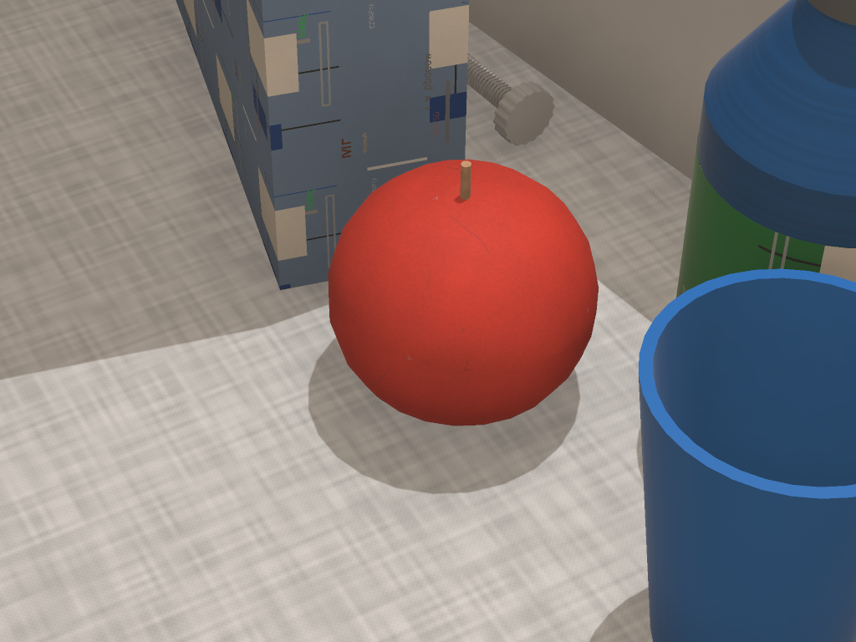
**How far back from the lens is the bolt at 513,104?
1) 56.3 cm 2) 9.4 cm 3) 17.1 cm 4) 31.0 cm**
1) 56.3 cm

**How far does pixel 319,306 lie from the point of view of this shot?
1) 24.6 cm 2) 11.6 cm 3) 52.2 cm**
3) 52.2 cm

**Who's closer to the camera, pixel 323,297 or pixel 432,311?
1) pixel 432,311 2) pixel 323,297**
1) pixel 432,311

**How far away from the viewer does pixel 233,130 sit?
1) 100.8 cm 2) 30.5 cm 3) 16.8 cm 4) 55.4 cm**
4) 55.4 cm

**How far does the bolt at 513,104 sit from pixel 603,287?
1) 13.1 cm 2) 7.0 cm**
2) 7.0 cm

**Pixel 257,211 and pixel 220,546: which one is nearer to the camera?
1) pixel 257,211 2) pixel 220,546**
2) pixel 220,546

